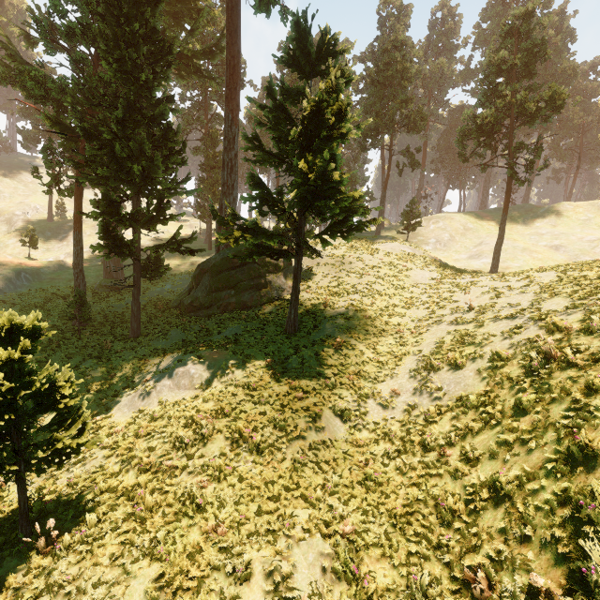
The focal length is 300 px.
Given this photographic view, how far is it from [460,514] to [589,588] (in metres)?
2.73

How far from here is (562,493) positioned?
20.6ft

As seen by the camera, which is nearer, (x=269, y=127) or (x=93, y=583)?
(x=93, y=583)

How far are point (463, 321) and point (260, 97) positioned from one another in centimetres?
6279

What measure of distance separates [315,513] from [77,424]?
679 centimetres

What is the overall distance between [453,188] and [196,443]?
72768 millimetres

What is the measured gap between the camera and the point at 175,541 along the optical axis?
7.18 m

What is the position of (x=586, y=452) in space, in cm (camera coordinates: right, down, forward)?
(609, 324, 638)

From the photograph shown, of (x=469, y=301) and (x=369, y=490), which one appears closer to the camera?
(x=369, y=490)

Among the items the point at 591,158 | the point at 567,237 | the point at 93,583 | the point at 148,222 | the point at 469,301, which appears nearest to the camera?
the point at 93,583

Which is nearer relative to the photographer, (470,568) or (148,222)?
(470,568)

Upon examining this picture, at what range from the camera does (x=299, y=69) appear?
1602cm

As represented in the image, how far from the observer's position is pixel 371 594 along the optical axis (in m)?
6.45

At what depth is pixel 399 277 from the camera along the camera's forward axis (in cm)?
2498

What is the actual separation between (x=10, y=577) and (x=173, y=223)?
209 feet

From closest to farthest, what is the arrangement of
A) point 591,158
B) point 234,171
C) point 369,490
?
1. point 369,490
2. point 234,171
3. point 591,158

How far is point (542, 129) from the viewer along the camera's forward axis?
156 ft

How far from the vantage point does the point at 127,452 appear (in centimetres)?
1061

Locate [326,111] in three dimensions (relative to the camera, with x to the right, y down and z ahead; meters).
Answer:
(1.18, -8.33, 13.23)

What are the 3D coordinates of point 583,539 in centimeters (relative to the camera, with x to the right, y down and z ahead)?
(515, 435, 545)

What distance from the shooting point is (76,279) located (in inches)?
944

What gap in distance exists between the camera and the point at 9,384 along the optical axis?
6.73 m

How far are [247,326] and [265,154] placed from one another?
1052cm
